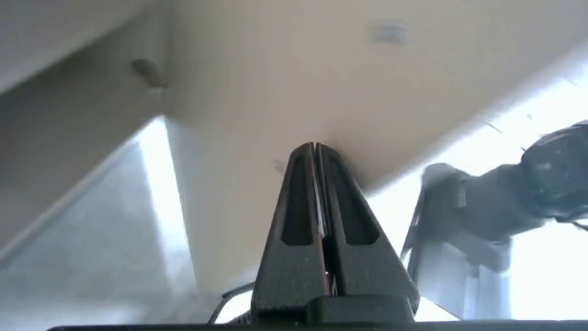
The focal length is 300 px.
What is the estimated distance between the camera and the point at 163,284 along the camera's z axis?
0.612 metres

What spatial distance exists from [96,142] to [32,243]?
22.3 cm

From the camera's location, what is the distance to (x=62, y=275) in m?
0.551

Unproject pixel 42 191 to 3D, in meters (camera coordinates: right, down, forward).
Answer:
(-0.414, 0.038, 0.489)

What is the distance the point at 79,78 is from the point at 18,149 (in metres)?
0.177

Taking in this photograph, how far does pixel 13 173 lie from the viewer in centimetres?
47.7

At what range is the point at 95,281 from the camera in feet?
1.861

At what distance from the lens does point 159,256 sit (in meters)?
0.631

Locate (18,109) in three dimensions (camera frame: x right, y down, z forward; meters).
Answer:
(-0.476, -0.103, 0.513)

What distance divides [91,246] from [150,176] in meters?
0.187

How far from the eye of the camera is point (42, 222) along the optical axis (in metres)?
0.559

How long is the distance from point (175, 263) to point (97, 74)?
0.422 meters

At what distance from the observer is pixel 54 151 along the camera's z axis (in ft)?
1.699

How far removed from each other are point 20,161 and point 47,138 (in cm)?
5.5

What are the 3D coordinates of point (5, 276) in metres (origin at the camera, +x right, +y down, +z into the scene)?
(-0.505, 0.189, 0.518)

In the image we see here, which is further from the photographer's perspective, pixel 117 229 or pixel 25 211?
pixel 117 229

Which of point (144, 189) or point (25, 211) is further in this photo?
point (144, 189)

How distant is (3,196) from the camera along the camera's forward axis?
0.461 metres

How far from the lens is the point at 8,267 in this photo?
20.66 inches

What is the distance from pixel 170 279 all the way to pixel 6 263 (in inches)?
10.98
